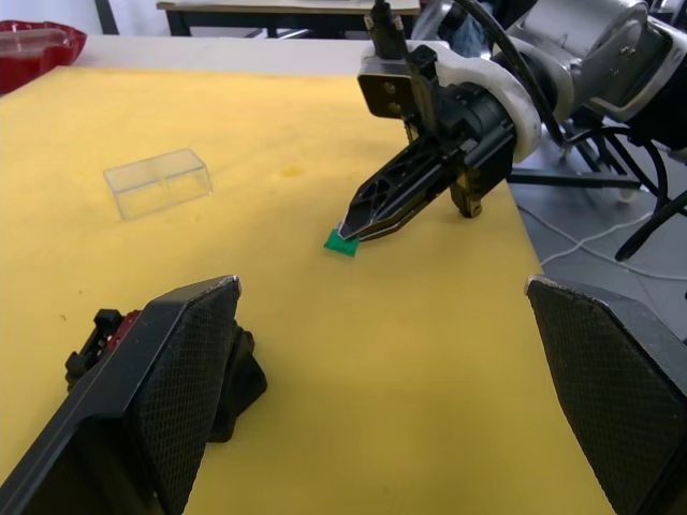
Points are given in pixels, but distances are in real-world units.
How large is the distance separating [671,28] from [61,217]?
409mm

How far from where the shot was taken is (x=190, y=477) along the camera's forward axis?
7.3 cm

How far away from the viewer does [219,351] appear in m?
0.089

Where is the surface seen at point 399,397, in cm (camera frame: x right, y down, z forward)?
(2.6, 6.1, 18.2)

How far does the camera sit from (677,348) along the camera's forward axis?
0.208 ft

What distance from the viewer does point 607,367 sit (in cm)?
7.1

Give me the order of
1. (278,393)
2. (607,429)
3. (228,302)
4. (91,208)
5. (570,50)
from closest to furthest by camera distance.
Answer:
(607,429)
(228,302)
(278,393)
(570,50)
(91,208)

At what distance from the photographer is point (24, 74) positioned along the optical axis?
0.524 meters

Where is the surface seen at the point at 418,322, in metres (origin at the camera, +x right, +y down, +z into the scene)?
(0.039, 0.034, 0.215)

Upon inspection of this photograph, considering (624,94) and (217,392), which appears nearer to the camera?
(217,392)

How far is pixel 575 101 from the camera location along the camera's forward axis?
24.6cm

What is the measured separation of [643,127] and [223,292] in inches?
12.63

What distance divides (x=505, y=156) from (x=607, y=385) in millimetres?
187

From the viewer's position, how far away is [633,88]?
265mm

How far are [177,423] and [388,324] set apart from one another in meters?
0.155

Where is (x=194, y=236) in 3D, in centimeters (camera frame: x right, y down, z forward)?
(-9.4, -1.3, 27.4)

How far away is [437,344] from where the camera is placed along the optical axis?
0.204m

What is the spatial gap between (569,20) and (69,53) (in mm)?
613

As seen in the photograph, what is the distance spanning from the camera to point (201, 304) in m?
0.080

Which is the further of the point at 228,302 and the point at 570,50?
the point at 570,50

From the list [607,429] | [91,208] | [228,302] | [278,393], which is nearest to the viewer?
[607,429]

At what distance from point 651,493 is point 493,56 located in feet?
0.802

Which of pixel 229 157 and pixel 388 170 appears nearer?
pixel 388 170
